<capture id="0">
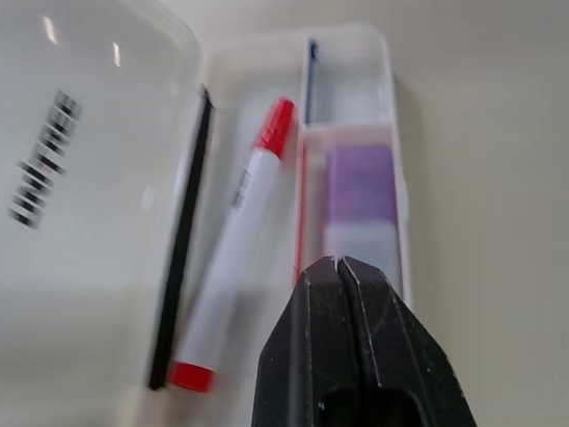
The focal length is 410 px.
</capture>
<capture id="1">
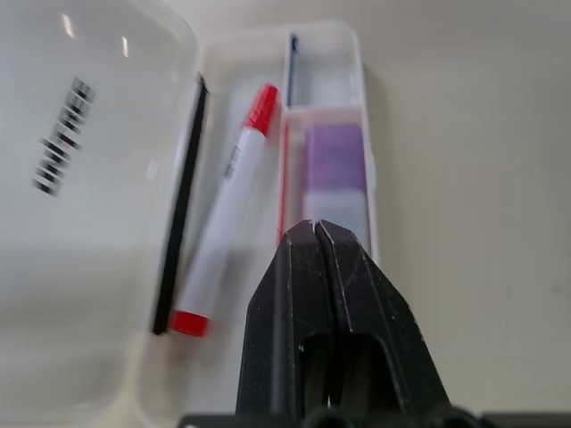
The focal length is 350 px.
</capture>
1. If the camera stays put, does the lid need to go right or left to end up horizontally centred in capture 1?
Right.
